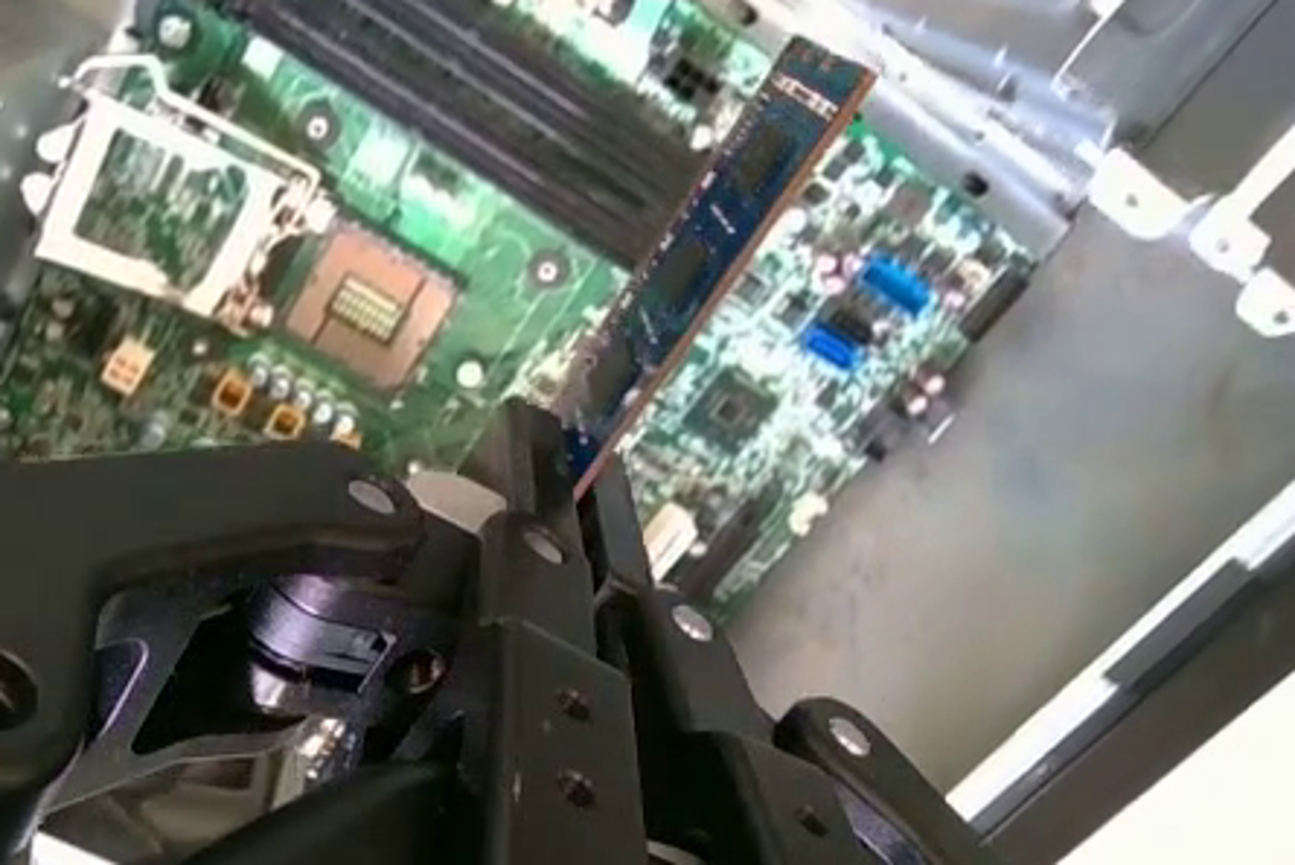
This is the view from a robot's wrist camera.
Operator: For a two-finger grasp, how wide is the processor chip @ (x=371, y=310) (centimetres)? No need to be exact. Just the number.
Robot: 4
